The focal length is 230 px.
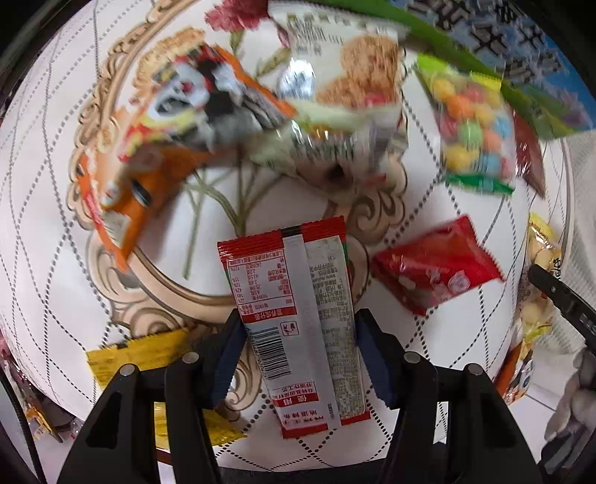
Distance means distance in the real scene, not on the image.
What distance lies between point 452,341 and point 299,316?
9.1 centimetres

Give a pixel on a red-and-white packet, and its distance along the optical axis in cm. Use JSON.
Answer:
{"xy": [298, 320], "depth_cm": 8.9}

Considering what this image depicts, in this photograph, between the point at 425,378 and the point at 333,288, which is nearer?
the point at 425,378

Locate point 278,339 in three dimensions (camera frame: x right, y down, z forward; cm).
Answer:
(-0.9, 3.6, 9.0)

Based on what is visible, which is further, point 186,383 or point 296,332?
point 296,332

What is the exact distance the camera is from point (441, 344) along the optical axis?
0.331 ft

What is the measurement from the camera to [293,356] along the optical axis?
9.2 centimetres

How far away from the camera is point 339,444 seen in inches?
3.97

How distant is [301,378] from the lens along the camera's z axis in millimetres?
93

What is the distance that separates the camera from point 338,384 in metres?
0.095

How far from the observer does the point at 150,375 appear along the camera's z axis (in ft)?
0.191

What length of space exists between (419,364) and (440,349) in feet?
0.197

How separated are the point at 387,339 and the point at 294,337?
1.48 inches

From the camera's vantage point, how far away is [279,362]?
0.299 feet

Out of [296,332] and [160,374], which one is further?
[296,332]

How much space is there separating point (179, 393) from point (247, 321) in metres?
0.041

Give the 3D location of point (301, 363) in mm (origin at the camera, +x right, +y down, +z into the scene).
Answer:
(1, 49, 92)

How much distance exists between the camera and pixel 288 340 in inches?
3.55
